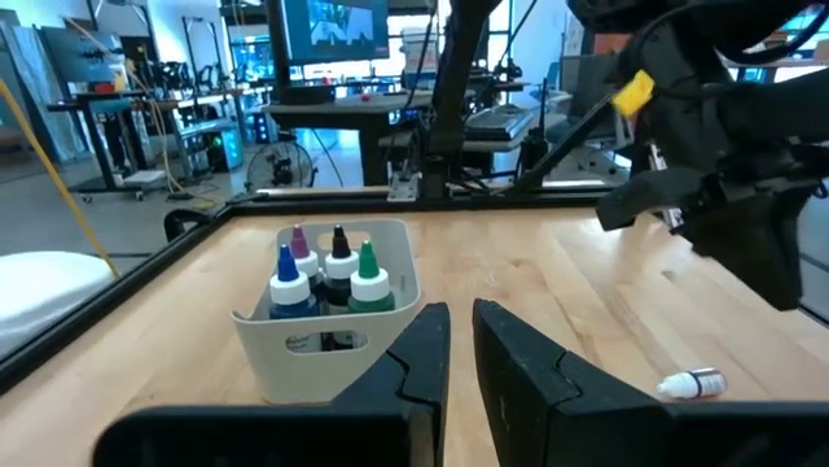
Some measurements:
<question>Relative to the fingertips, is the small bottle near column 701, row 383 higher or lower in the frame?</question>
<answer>Lower</answer>
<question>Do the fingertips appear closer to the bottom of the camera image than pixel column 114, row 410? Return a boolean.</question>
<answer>False</answer>
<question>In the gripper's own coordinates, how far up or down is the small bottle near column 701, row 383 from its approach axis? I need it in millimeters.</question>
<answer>Down by 149 mm</answer>
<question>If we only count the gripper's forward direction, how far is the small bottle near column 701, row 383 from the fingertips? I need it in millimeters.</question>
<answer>154 mm</answer>
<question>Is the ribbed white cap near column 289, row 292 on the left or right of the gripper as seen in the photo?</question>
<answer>Left</answer>
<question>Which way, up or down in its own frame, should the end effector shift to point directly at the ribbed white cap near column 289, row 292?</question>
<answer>Down</answer>
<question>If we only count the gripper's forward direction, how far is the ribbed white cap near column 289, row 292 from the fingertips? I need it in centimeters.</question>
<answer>16.4 cm</answer>
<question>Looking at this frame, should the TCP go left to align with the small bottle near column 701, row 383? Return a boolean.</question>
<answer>False</answer>
